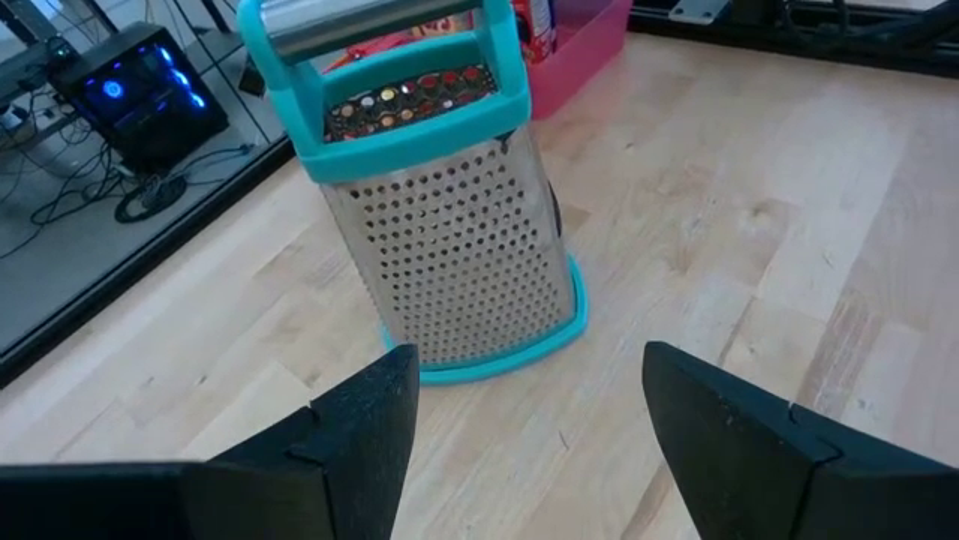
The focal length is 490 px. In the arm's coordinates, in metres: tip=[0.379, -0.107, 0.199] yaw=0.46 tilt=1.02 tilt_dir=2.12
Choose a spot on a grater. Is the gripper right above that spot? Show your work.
Grater: pixel (435, 225)
Going straight down, the gripper lands at: (559, 533)
Offset right in the image ≈ -0.047 m
Offset up in the image ≈ 0.121 m
Image right, in the arm's axes = (cos(yaw), sin(yaw)) = (cos(0.46), sin(0.46)) = (0.896, 0.444)
Image up, in the arm's axes = (-sin(yaw), cos(yaw)) = (-0.444, 0.896)
Move = offset right * image right + offset up * image up = -0.047 * (0.896, 0.444) + 0.121 * (-0.444, 0.896) = (-0.096, 0.088) m
New position = tip + move = (0.379, -0.107) + (-0.096, 0.088) = (0.283, -0.019) m
Distance to move = sqrt((-0.096)^2 + 0.088^2) = 0.130 m
Lined up (within 0.02 m)? 0.130 >= 0.02, so no
